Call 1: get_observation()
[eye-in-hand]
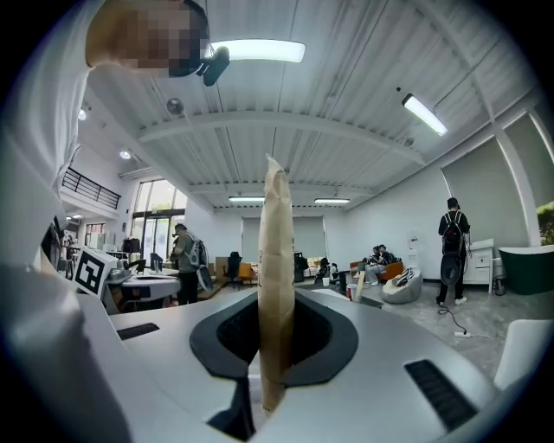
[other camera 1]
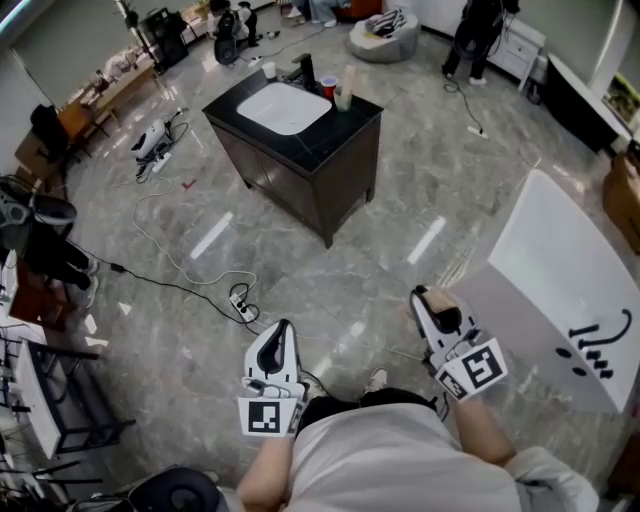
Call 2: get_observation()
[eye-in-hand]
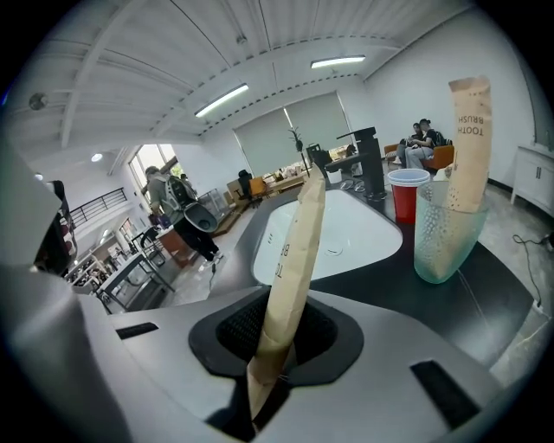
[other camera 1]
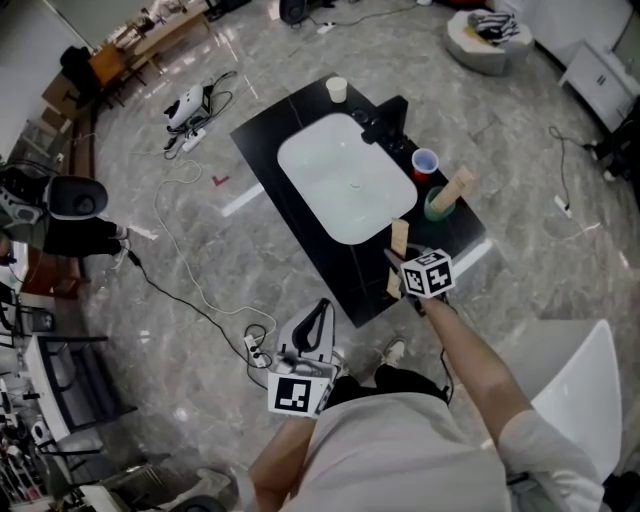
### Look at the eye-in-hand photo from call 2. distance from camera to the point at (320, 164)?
about 343 centimeters

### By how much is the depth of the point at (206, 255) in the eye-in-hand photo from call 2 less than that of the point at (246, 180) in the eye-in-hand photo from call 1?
133 centimeters

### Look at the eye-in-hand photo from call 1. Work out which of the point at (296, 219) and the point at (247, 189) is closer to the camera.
the point at (247, 189)

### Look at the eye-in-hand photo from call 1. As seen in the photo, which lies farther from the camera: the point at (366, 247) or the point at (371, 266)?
the point at (366, 247)

